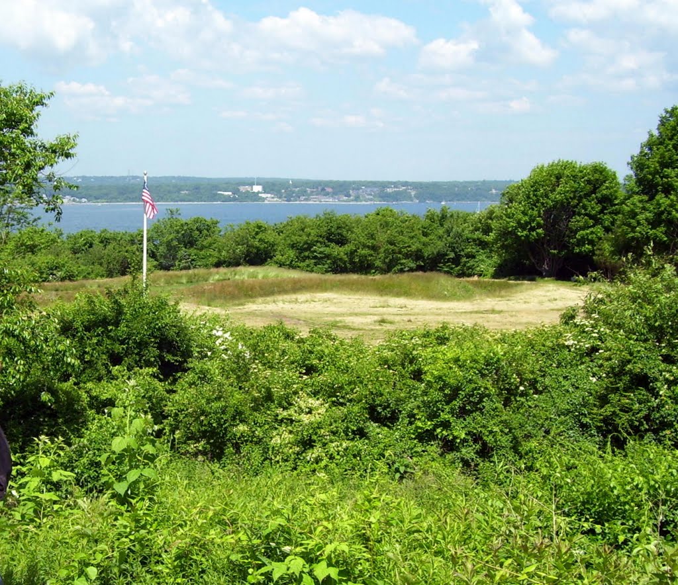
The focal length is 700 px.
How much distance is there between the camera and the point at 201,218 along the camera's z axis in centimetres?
7744

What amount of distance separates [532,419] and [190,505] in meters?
5.61

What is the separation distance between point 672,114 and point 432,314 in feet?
78.7

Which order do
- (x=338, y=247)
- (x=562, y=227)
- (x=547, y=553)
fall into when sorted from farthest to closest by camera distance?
(x=338, y=247) > (x=562, y=227) > (x=547, y=553)

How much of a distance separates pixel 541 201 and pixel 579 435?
4141cm

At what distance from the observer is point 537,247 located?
50.8 m

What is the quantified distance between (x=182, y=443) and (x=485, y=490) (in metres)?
4.39

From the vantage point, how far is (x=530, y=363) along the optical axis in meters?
11.1

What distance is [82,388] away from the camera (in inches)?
420

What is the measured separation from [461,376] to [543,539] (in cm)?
525

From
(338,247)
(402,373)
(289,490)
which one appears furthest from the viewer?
(338,247)

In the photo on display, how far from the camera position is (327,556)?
168 inches

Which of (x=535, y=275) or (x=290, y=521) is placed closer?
(x=290, y=521)

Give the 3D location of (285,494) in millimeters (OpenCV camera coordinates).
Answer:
(-516, 1928, 6738)

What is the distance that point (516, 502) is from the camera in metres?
5.21

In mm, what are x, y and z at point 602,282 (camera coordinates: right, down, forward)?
(5838, -213, 15633)

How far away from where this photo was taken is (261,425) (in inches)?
381

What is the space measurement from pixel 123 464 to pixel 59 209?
25.8ft

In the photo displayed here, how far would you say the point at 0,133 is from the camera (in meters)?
10.8

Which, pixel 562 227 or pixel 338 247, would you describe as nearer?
pixel 562 227

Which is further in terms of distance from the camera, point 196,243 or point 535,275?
point 196,243

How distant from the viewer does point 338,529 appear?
4820mm

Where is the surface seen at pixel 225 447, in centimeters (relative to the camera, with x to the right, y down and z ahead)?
(-154, 210, 955)
